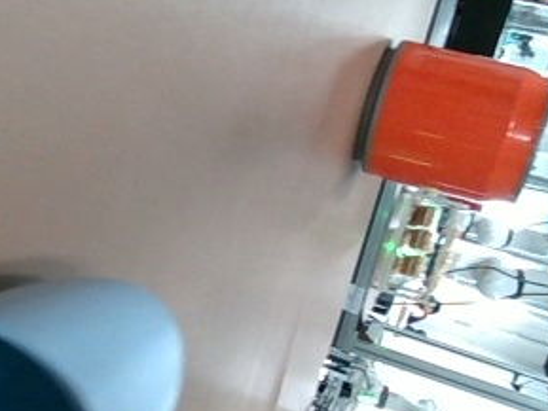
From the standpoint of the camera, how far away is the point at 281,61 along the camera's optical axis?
1.665ft

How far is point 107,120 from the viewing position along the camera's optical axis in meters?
0.280

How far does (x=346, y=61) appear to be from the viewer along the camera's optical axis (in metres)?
0.749

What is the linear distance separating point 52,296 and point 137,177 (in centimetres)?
11.9

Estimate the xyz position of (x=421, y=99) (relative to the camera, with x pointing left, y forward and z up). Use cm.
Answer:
(-18.1, 98.1, 13.1)

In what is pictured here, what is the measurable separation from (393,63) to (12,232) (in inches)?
32.51

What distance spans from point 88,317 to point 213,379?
39.2 cm

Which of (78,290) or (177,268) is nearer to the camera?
(78,290)

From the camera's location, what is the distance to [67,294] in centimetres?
22.0

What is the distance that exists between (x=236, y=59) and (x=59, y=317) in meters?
0.250

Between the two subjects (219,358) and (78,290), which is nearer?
(78,290)

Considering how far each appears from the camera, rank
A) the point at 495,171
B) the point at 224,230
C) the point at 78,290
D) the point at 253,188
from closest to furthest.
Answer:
the point at 78,290 < the point at 224,230 < the point at 253,188 < the point at 495,171

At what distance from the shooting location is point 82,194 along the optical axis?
276 millimetres

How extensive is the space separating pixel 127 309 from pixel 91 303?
0.020 metres

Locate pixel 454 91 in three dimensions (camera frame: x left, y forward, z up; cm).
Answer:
(-21.8, 97.5, 13.9)

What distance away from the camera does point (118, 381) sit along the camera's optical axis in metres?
0.196

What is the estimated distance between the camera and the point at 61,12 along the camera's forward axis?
0.229m

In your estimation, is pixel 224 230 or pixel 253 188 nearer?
pixel 224 230

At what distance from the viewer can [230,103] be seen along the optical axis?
0.426 metres

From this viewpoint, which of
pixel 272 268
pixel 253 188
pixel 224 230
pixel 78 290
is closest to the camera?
pixel 78 290

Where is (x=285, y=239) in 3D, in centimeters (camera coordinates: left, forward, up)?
(-0.9, 71.1, -3.3)

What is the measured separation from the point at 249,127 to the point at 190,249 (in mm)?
96

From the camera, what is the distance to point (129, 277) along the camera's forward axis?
0.349 meters
